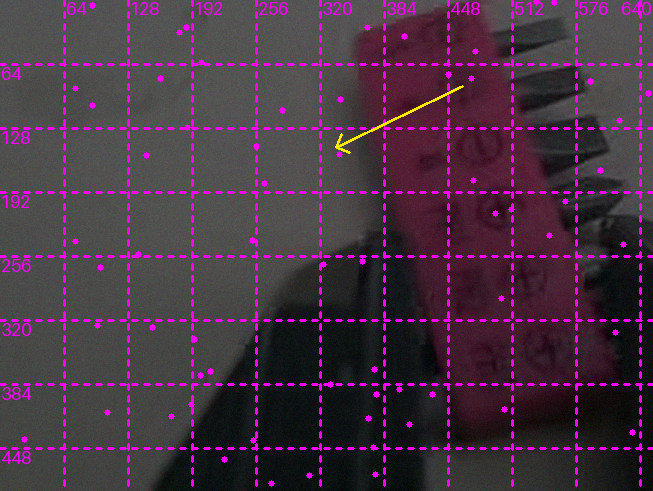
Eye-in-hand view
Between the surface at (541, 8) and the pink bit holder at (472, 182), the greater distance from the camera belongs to the surface at (541, 8).
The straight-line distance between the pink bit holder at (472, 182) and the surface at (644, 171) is 2 centimetres.
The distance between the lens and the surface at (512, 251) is 9 centimetres.
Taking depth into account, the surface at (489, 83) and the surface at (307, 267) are 3 centimetres apart.
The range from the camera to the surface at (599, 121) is 11 centimetres.
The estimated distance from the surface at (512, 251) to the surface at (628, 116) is 3 centimetres.
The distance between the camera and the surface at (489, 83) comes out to 10 centimetres.
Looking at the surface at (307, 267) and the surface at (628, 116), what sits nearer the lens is the surface at (307, 267).
